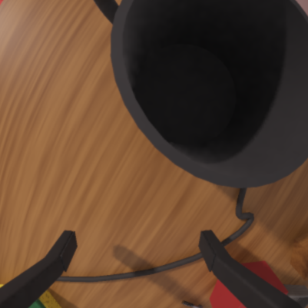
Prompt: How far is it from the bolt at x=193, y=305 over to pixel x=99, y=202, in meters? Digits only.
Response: 0.138

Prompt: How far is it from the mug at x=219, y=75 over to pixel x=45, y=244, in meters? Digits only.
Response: 0.187

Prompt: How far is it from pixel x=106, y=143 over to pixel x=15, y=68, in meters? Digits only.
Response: 0.095

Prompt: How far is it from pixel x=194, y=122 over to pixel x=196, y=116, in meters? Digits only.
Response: 0.004

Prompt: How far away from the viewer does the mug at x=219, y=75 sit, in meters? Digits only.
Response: 0.121

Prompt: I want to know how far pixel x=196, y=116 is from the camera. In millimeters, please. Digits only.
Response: 125

